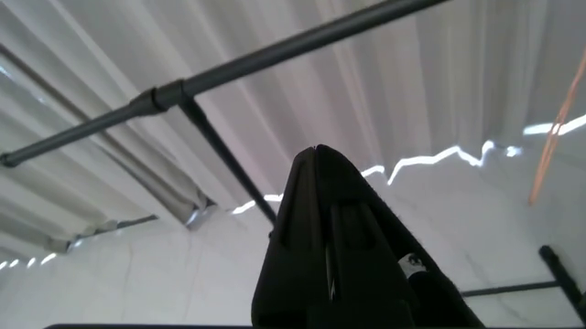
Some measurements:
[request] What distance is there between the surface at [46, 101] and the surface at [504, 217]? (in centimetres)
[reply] 195.2cm
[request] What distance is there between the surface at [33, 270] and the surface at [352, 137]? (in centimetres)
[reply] 247.7cm
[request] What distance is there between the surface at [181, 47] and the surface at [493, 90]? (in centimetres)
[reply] 120.3cm
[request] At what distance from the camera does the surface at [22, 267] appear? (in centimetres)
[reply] 221.3cm
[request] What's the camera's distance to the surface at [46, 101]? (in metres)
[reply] 1.223m
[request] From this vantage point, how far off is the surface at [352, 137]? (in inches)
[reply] 54.4in
